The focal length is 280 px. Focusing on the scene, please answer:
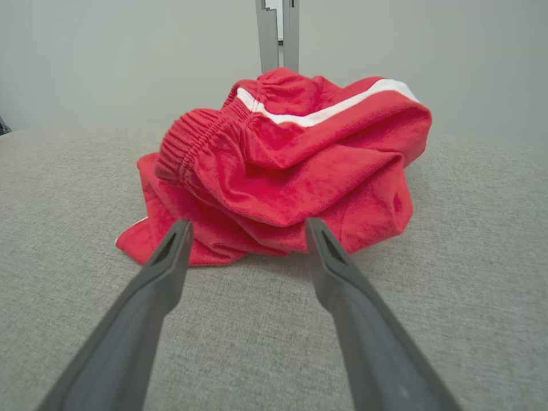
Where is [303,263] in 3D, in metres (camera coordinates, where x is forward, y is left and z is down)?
(0.176, -0.018, 0.035)

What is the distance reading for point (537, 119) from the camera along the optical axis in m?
0.540

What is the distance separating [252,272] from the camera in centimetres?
17.2

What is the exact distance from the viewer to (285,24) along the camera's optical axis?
0.535 metres

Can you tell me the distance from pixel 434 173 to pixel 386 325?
0.698 ft

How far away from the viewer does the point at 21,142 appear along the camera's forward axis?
1.257 feet

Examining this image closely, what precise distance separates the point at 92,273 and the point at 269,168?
138 millimetres

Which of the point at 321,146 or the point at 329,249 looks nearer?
the point at 329,249

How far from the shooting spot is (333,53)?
0.548 m

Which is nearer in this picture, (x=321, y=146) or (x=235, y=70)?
(x=321, y=146)

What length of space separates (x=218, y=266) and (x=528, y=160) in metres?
0.276

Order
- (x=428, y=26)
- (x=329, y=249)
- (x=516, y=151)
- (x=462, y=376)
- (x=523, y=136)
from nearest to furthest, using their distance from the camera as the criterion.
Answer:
(x=329, y=249) < (x=462, y=376) < (x=516, y=151) < (x=428, y=26) < (x=523, y=136)

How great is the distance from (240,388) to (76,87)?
905 mm

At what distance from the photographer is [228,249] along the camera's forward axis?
169 mm

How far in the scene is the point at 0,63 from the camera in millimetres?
727

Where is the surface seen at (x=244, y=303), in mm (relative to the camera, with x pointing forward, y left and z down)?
(157, 17, 55)

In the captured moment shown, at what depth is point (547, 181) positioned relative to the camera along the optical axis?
23.6 cm

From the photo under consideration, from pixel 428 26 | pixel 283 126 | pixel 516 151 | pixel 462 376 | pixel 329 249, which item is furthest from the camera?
pixel 428 26

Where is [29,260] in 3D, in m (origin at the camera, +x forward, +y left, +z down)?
(0.187, 0.181, 0.041)

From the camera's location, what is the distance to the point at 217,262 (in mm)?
171

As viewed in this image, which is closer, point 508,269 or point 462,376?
point 462,376

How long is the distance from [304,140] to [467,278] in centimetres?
11.8

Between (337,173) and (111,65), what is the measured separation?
0.756 m
